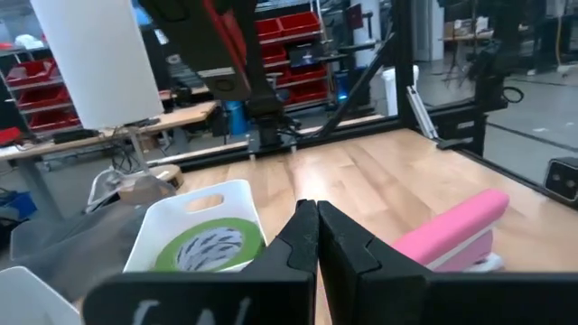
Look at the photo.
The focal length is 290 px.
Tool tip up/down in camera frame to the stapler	down
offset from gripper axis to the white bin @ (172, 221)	7.0 inches to the left, 6.1 inches down
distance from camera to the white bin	15.9 inches
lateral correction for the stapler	right
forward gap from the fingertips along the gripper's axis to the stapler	5.1 inches
